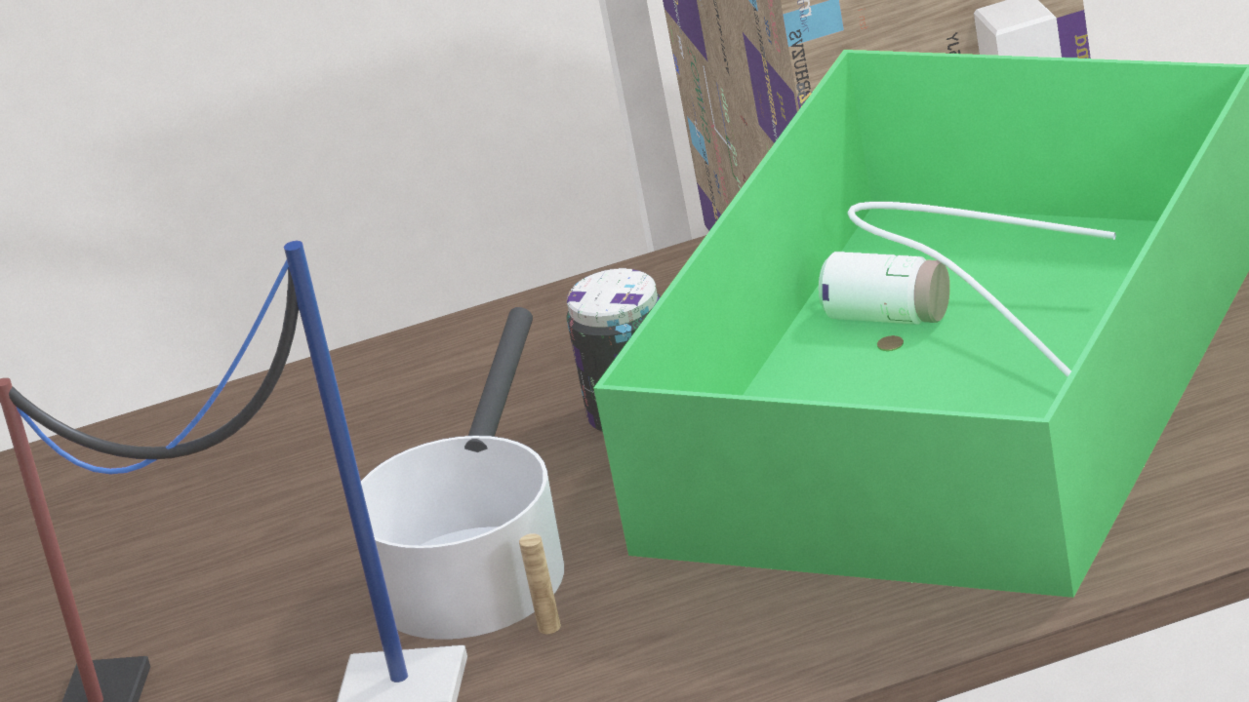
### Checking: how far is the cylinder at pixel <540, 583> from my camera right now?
344 centimetres

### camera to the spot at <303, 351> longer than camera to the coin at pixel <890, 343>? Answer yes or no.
yes

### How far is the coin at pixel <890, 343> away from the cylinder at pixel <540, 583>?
49 centimetres

